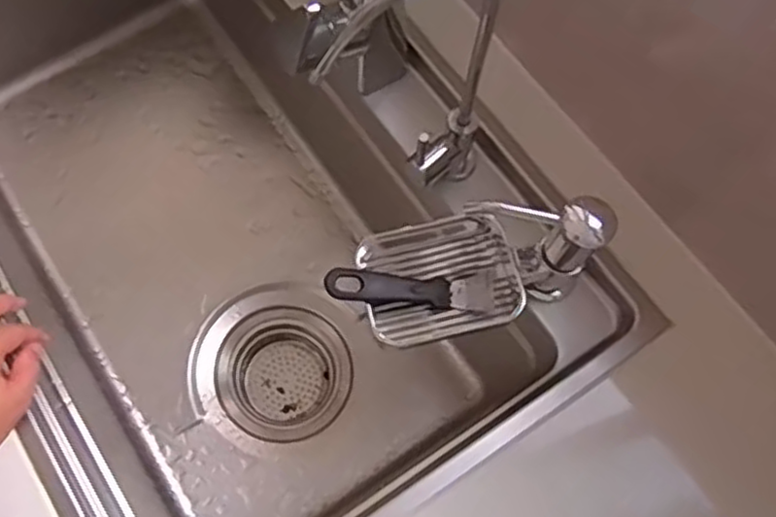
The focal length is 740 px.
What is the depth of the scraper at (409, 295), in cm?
55.5
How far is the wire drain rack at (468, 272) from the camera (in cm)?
56.9
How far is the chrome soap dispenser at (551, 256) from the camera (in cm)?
56.2
